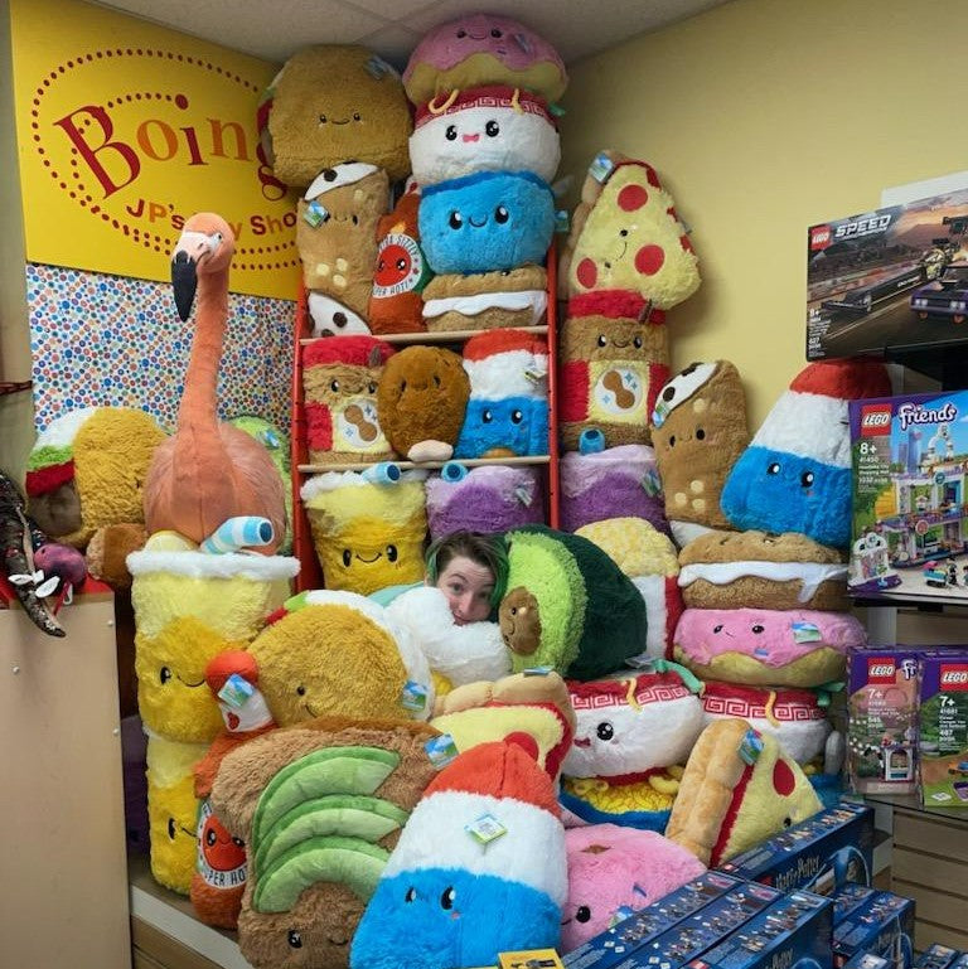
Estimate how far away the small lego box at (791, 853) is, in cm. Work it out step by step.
Opposite edges: (719, 869), (874, 838)
Physical size ~ 27.9 cm
Apparent size = sqrt((874 - 719)**2 + (869 - 838)**2) = 158 px
Focal length ~ 910 px
Distance = focal length * physical size / apparent size = 910 * 27.9 / 158 = 160.7 cm
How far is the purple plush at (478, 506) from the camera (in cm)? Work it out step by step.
Opposite edges: (426, 504), (542, 489)
Physical size ~ 32.3 cm
Apparent size = sqrt((542 - 426)**2 + (504 - 489)**2) = 117 px
Distance = focal length * physical size / apparent size = 910 * 32.3 / 117 = 251.2 cm
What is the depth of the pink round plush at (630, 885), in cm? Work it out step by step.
Opposite edges: (561, 949), (703, 865)
Physical size ~ 27.9 cm
Apparent size = sqrt((703 - 561)**2 + (949 - 865)**2) = 165 px
Distance = focal length * physical size / apparent size = 910 * 27.9 / 165 = 153.9 cm
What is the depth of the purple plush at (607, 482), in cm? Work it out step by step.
Opposite edges: (560, 489), (660, 489)
Physical size ~ 27.8 cm
Apparent size = 660 - 560 = 100 px
Distance = focal length * physical size / apparent size = 910 * 27.8 / 100 = 253.0 cm
